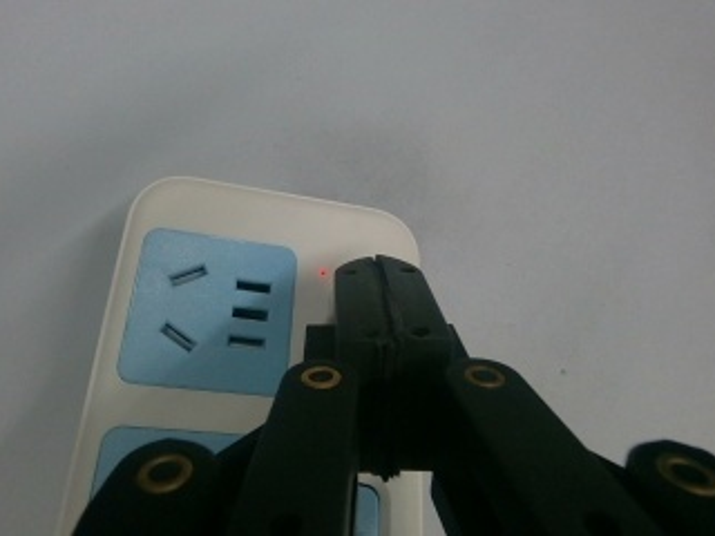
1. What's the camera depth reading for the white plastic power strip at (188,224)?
10.8 centimeters
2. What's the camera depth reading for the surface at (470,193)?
17.3 centimeters
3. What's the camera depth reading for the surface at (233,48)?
16.4 centimeters
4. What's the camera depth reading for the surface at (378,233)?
12.3 centimeters
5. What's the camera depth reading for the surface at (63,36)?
14.6 centimeters
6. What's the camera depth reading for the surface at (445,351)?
7.5 centimeters
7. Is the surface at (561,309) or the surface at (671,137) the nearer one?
the surface at (561,309)
